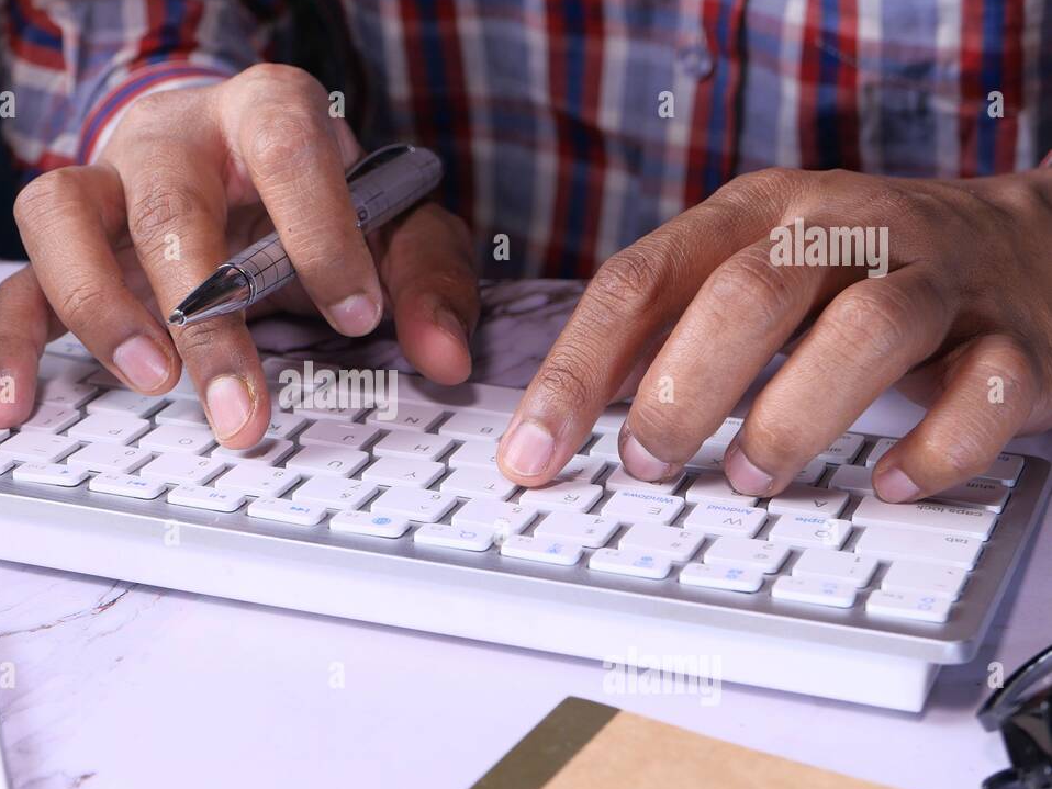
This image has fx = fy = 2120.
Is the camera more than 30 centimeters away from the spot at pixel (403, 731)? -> Yes
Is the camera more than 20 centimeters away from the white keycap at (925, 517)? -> Yes
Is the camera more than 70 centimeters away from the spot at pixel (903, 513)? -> No
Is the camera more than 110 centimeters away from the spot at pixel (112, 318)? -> No
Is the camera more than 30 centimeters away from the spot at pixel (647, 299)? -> Yes
